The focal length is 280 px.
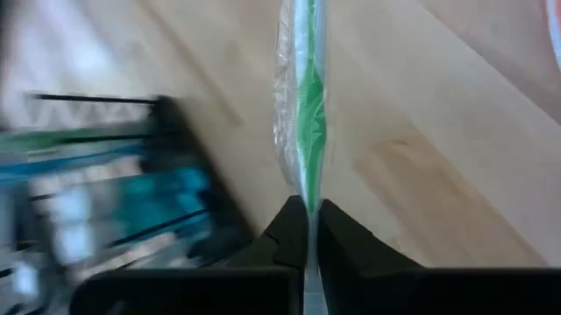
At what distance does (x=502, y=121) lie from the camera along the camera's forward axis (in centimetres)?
16.5

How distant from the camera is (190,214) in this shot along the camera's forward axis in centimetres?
24.6

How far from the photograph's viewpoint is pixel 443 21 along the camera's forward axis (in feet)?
0.582

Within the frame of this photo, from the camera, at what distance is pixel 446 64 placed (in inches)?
6.99

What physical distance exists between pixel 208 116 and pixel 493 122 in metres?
0.235

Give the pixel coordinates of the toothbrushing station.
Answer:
[96, 189]

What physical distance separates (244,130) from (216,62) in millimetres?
77

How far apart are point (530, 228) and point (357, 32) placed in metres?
0.166

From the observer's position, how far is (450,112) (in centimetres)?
17.8

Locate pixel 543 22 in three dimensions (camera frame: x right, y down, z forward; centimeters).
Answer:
(14.2, -7.5, 15.3)

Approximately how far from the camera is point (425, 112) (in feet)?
0.609

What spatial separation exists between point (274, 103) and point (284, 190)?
7.5 cm

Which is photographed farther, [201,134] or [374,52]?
[201,134]

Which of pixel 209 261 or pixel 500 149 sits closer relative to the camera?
pixel 500 149

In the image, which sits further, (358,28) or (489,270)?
(358,28)

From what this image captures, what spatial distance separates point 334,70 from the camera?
0.216 metres

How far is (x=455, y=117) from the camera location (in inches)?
6.98

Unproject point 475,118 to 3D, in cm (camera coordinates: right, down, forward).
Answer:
(11.8, -2.5, 17.2)
